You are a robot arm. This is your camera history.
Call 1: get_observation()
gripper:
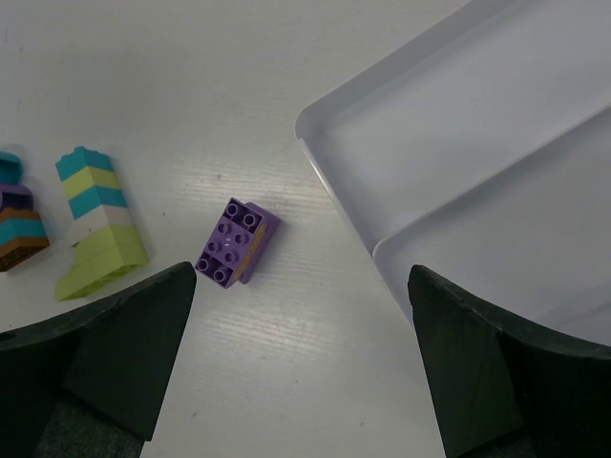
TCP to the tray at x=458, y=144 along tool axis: 15 centimetres.
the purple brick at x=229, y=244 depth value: 28 centimetres.
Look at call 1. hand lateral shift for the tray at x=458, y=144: Right 11 centimetres.
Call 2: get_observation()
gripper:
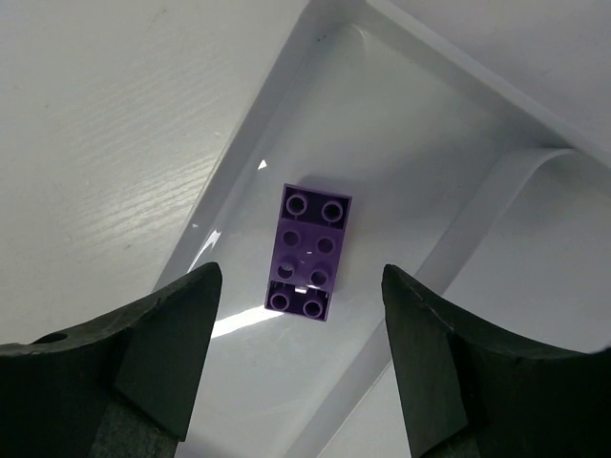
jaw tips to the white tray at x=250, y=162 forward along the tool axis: 6 centimetres.
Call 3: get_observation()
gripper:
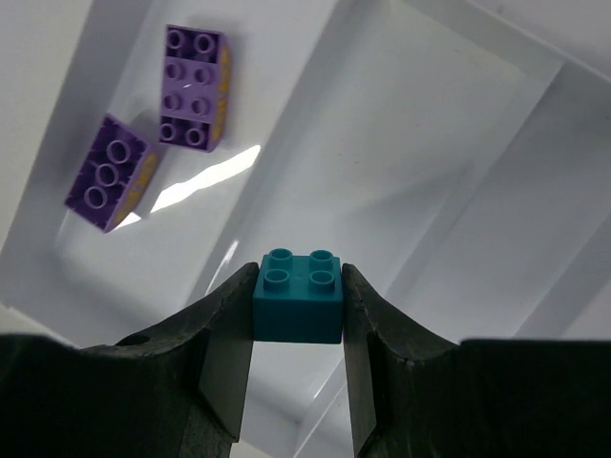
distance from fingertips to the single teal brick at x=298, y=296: 2 centimetres.
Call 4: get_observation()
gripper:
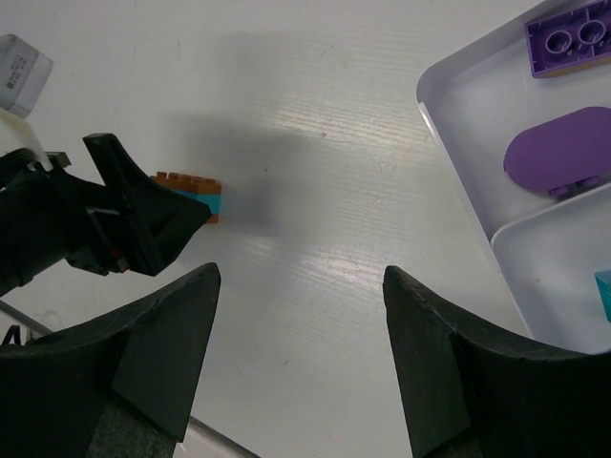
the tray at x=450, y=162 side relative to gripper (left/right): Right.
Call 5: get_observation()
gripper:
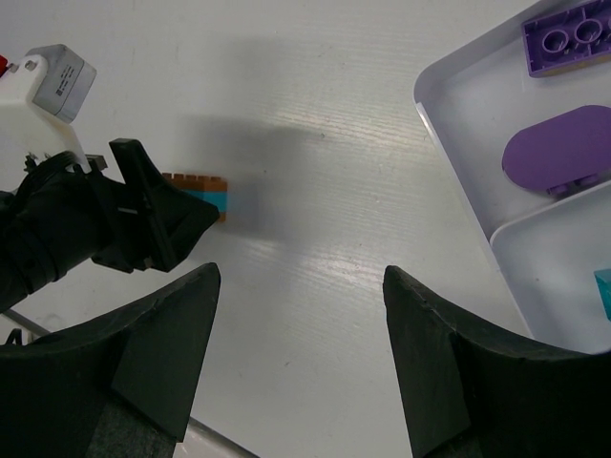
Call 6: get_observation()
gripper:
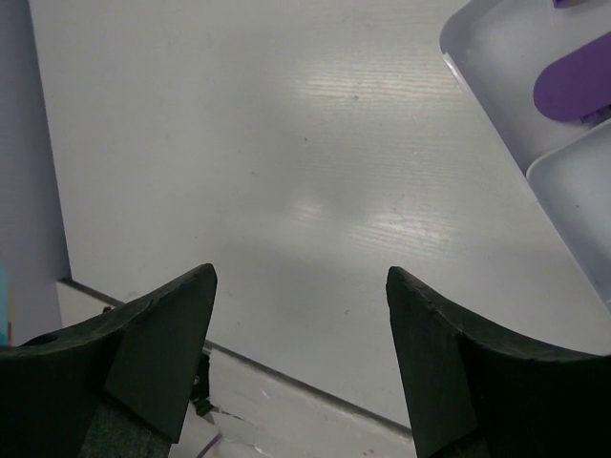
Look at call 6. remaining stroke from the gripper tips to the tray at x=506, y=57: 18 centimetres.
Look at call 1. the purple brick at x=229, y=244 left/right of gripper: Left.
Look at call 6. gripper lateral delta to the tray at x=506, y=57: Right 14 centimetres.
